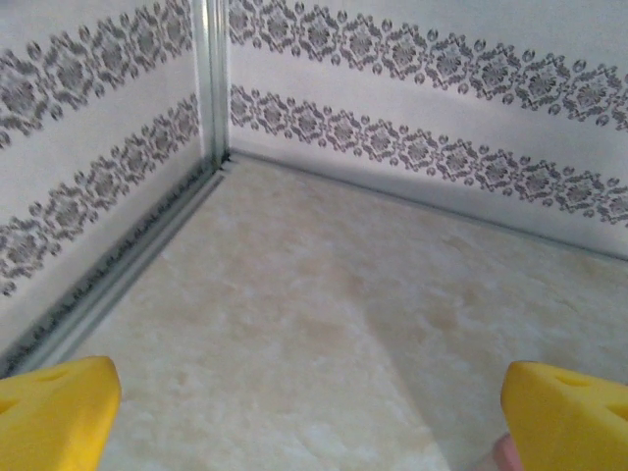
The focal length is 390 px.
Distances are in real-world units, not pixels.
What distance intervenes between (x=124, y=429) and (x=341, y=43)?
0.521 meters

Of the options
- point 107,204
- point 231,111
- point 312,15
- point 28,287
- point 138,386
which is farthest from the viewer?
point 231,111

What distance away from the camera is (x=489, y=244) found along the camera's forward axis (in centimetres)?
56.0

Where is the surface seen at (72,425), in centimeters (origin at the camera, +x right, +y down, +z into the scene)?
(-4.8, 3.8, 7.8)

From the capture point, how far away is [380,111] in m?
0.573

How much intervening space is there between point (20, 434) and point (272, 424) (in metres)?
0.316

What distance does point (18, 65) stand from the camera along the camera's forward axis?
32.0 cm

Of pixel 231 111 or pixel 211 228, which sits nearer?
pixel 211 228

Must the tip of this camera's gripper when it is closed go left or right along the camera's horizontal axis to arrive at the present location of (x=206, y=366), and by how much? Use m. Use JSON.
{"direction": "left", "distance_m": 0.101}

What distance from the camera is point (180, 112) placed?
571mm

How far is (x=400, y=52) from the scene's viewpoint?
0.515m

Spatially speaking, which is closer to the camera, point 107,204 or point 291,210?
point 107,204

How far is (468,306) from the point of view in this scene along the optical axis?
18.65 inches

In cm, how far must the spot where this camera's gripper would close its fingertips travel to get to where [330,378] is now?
31.3

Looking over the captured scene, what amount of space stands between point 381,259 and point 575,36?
1.145 ft

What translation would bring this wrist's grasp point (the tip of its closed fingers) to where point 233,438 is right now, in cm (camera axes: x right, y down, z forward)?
(-6.6, 14.1, 24.4)

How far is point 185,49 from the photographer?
0.539 m

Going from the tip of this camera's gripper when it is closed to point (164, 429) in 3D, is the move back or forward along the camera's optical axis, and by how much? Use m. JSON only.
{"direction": "forward", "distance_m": 0.243}

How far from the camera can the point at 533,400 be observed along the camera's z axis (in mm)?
83

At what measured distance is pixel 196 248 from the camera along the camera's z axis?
0.496 meters

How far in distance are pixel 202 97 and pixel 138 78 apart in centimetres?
15.1

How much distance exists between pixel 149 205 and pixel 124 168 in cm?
8.8

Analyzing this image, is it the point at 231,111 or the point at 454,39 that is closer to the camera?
the point at 454,39

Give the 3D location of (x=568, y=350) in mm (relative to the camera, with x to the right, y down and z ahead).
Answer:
(302, 130, 442)

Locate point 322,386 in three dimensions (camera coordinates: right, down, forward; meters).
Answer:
(0.015, 0.146, 0.381)

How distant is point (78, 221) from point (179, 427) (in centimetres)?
25.6

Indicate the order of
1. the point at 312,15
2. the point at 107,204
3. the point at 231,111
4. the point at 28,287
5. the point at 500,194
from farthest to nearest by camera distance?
the point at 231,111, the point at 500,194, the point at 312,15, the point at 107,204, the point at 28,287
